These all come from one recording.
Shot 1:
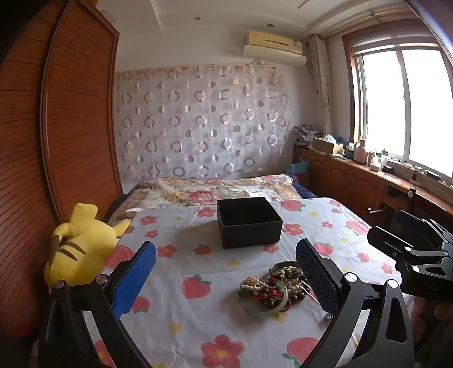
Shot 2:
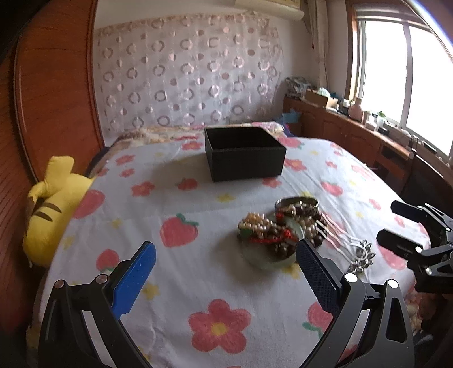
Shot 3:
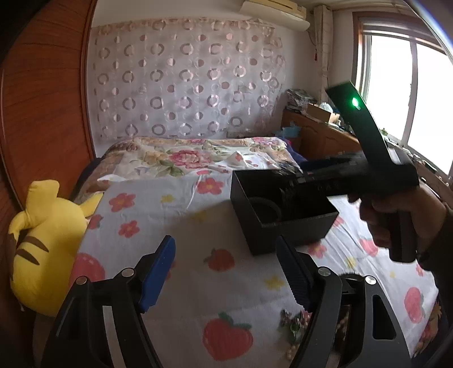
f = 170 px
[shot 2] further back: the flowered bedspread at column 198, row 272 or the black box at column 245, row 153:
the black box
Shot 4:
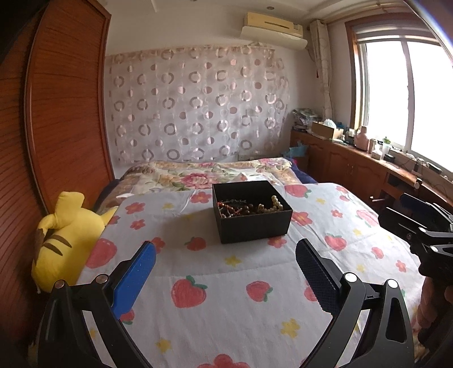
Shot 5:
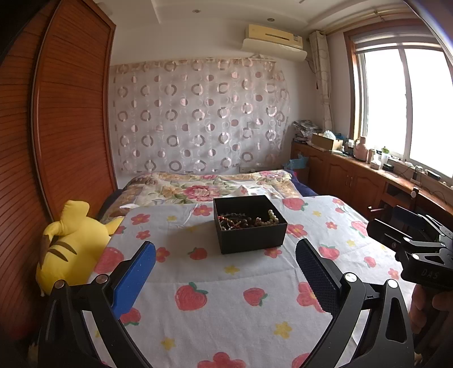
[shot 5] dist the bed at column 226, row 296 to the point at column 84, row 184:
1.00 m
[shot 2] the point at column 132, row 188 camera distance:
0.27 m
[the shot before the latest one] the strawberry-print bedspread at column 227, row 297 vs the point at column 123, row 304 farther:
the strawberry-print bedspread at column 227, row 297
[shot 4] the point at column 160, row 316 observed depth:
0.17 m
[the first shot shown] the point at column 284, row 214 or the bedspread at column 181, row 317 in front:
the bedspread at column 181, row 317
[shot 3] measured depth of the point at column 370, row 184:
0.11 m
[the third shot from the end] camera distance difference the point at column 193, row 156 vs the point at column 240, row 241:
0.85 m
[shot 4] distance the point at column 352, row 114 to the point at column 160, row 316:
2.30 m
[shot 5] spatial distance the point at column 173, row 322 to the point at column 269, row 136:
2.26 m
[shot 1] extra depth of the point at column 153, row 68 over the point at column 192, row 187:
0.21 m
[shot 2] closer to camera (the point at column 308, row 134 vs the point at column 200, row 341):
the point at column 200, row 341
